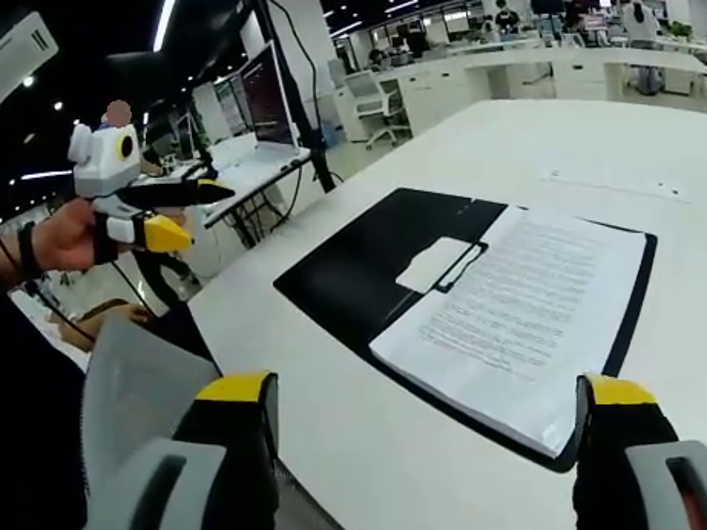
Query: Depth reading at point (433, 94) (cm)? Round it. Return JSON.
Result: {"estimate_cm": 251}
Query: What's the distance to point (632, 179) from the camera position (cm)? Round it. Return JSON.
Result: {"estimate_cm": 38}
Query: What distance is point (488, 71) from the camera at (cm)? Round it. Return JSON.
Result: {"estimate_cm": 250}
